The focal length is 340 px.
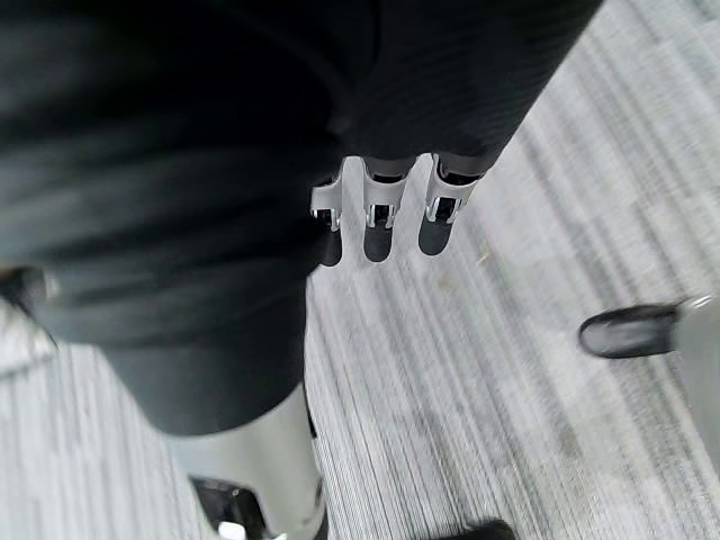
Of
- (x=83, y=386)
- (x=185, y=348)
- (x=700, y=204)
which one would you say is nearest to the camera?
(x=185, y=348)

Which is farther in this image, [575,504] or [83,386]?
[83,386]

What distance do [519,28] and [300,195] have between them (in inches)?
1.88

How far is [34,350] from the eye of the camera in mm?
950

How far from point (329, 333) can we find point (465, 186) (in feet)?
1.717

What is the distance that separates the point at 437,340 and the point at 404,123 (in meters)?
0.527

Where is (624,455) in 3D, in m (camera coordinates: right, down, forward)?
(0.385, 0.241, 0.477)

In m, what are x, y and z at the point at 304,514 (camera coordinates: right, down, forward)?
(-0.011, 0.053, 0.079)

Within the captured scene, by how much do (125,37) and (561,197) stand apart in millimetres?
633

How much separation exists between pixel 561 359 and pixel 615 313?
101 mm

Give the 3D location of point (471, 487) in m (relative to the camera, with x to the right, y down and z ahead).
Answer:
(0.187, 0.316, 0.530)

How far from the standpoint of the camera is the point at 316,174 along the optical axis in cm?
6.5

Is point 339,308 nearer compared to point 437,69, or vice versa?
point 437,69

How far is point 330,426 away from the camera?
2.010ft

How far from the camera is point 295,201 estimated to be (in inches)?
2.40

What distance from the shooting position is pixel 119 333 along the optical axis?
0.057 meters

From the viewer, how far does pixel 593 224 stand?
52.7 centimetres

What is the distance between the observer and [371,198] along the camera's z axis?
0.504ft

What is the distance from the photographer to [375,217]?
6.37 inches

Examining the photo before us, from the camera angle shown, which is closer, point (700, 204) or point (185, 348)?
point (185, 348)

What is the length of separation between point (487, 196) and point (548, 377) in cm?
30.5

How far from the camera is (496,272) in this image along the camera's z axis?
55.7 centimetres

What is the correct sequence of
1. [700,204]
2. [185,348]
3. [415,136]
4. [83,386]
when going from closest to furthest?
[185,348]
[415,136]
[700,204]
[83,386]
